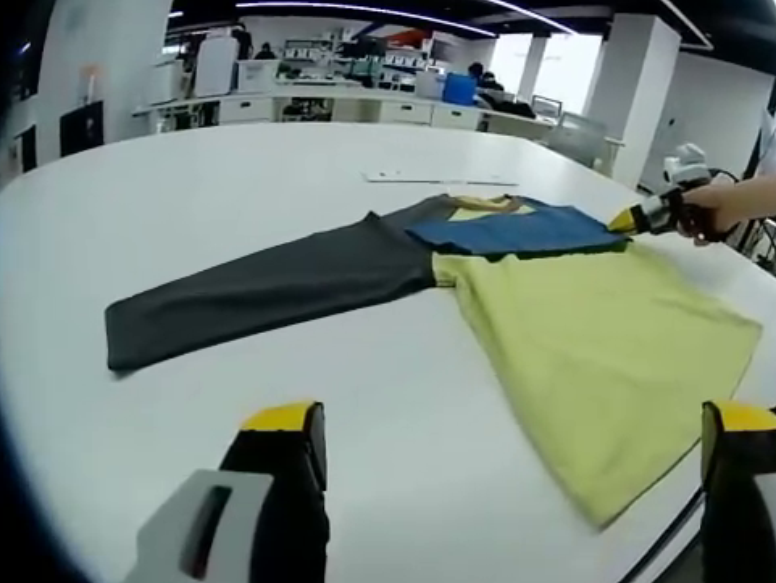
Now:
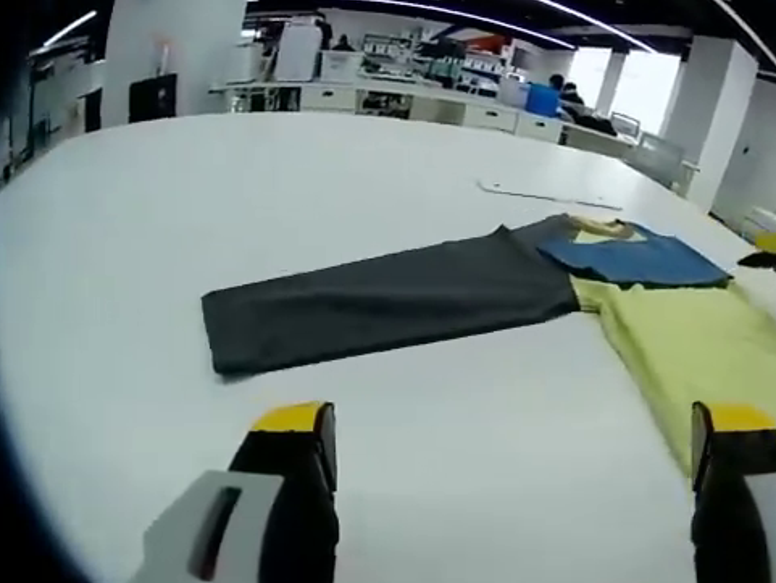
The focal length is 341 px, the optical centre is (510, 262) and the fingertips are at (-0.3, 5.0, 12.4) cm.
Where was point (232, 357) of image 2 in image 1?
[121, 356]
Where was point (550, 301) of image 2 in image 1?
[401, 279]
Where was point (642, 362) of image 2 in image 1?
[492, 332]
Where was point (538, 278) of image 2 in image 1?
[396, 258]
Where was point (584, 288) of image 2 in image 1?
[443, 263]
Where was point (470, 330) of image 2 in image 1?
[320, 312]
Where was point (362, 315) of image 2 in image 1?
[224, 309]
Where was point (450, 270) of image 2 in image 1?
[311, 259]
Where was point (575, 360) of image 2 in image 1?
[420, 336]
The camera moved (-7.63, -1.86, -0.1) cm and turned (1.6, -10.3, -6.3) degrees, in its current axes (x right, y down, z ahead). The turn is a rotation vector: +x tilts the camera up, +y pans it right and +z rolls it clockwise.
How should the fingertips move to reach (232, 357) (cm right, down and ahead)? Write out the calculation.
In image 1: (121, 356)
Lens distortion: significant, but it mostly cancels in the depth
Corrected for the turn = (121, 356) rotated by (-1.6, 10.3, 6.3) degrees = (231, 317)
Disparity in y = 317 − 357 = -40 px
Pixels from centre = 317 − 262 = 55 px
Depth = (focal length × move down − pixels from centre × move ahead) ÷ disparity = (341 × (-1.86) − 55 × (-0.1)) ÷ (-40) = (-634.26 − (-5.5)) ÷ (-40) = -628.76 ÷ (-40) = 15.7 cm
Right of the camera ≈ -17.7 cm
Down from the camera ≈ 6.0 cm
From the fingertips = (right, down, depth) − fingertips = (-17.7, 6.0, 15.7) − (-0.3, 5.0, 12.4) = (-17.4, 1.0, 3.3) cm
Between the fingers? no
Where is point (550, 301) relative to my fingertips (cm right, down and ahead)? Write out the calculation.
In image 1: (401, 279)
Lens distortion: small
Corrected for the turn = (401, 279) rotated by (-1.6, 10.3, 6.3) degrees = (464, 279)
Disparity in x = 464 − 550 = -86 px
Pixels from centre = 464 − 510 = -46 px
Depth = (focal length × move right − pixels from centre × move ahead) ÷ disparity = (341 × (-7.63) − (-46) × (-0.1)) ÷ (-86) = (-2601.83 − 4.6) ÷ (-86) = -2606.43 ÷ (-86) = 30.3 cm
Right of the camera = (x − centre x) × depth ÷ focal length = (550 − 510) × 30.3 ÷ 341 = 3.6 cm
Down from the camera = (y − centre y) × depth ÷ focal length = (301 − 262) × 30.3 ÷ 341 = 3.5 cm
From the fingertips = (right, down, depth) − fingertips = (3.6, 3.5, 30.3) − (-0.3, 5.0, 12.4) = (3.9, -1.5, 17.9) cm
Between the fingers? no
